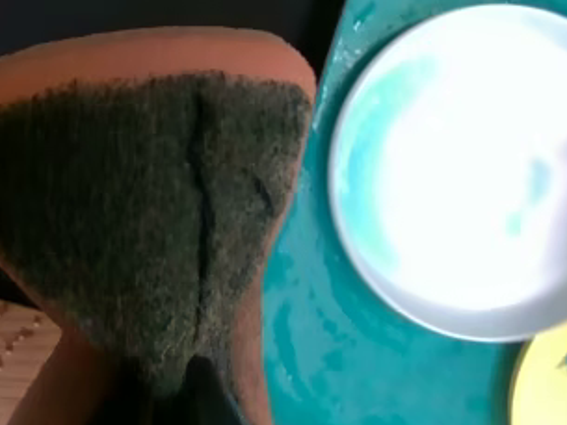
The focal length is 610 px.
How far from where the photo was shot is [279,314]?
14.27 inches

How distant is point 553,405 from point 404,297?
12.0cm

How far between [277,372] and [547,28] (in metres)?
0.250

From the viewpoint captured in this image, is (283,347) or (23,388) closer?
(23,388)

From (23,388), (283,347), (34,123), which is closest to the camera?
(34,123)

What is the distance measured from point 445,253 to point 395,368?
0.246 ft

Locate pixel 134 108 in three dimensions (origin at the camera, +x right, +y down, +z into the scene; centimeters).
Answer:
(-2.2, -1.5, 8.6)

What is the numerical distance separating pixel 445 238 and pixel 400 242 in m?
0.028

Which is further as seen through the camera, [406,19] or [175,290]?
[406,19]

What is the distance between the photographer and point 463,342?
1.298 ft

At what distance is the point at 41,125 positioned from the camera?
0.084 m

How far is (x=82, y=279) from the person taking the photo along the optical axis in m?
0.087

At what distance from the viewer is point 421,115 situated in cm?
36.8

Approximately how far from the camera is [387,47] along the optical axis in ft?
1.153

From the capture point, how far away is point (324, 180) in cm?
35.9

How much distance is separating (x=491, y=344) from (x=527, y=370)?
2.6cm

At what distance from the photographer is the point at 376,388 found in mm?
384

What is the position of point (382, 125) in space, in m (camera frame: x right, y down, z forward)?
(0.055, -0.051, 0.361)

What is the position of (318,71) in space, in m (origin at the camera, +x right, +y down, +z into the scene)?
(0.018, -0.078, 0.339)

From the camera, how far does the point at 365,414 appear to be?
384mm

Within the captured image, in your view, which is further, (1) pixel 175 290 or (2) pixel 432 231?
(2) pixel 432 231

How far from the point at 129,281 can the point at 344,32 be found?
293mm

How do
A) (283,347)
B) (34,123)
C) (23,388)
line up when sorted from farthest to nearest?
(283,347), (23,388), (34,123)
